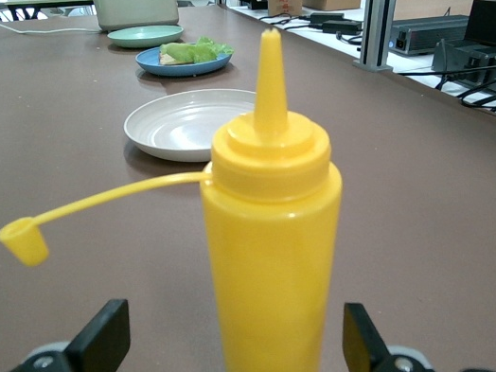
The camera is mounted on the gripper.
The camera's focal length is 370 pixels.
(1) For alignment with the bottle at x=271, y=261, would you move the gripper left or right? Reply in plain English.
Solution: The side of the gripper that the bottle at x=271, y=261 is on is the right.
